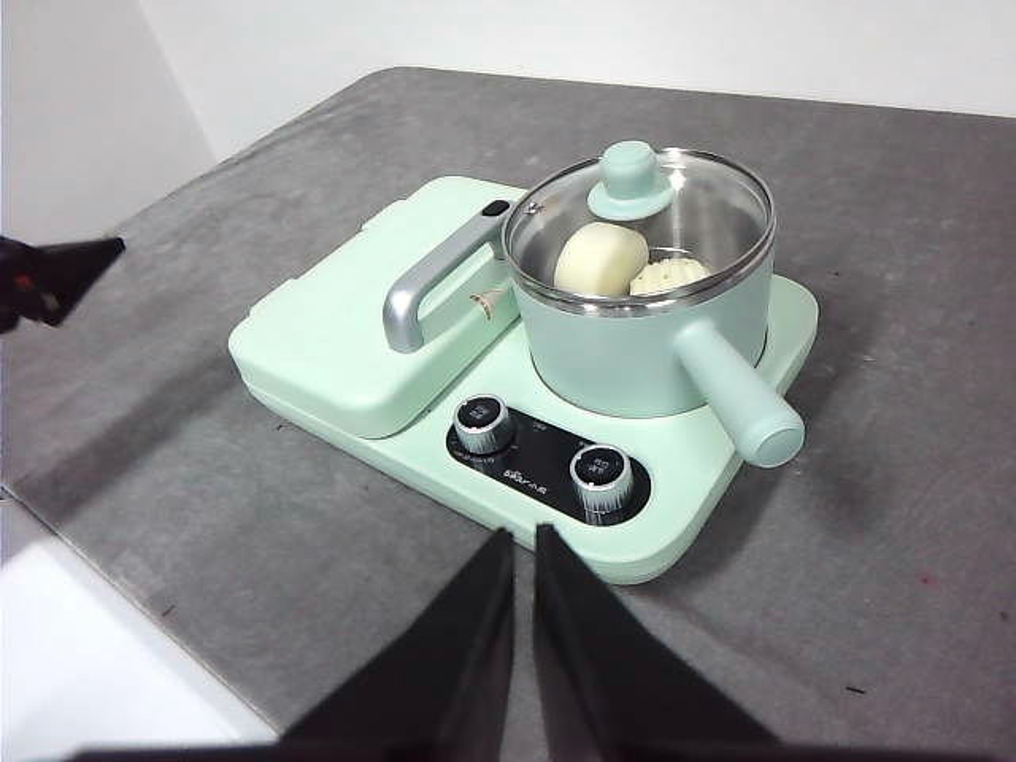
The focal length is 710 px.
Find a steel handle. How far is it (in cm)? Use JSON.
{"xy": [429, 286], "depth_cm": 45.0}
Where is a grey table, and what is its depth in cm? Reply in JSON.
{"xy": [889, 604], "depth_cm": 37.2}
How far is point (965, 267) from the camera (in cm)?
54.3
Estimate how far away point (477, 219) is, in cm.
48.7
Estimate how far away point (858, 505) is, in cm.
41.7
